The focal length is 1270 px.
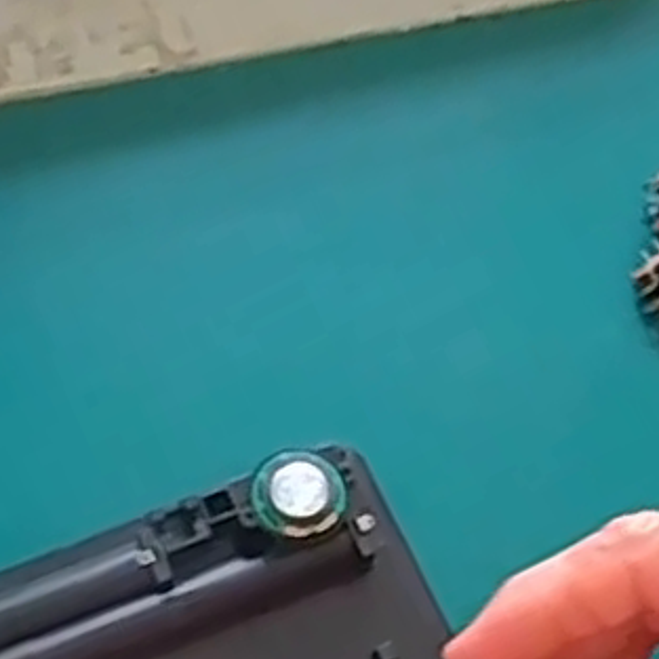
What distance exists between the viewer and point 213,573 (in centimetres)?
27.8

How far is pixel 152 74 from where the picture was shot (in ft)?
1.176

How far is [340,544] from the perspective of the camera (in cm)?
28.3

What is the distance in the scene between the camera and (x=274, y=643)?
0.283 metres

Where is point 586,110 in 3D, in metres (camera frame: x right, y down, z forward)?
(0.070, -0.060, 0.370)

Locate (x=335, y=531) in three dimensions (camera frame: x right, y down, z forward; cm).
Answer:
(0.1, 4.5, 28.2)

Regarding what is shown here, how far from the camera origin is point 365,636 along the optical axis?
0.285 meters

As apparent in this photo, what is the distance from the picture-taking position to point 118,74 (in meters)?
0.356

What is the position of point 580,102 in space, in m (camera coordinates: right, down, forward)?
(0.069, -0.063, 0.371)

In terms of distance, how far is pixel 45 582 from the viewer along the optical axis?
10.69 inches

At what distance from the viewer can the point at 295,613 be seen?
11.23 inches

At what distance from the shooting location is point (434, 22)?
37.8 cm
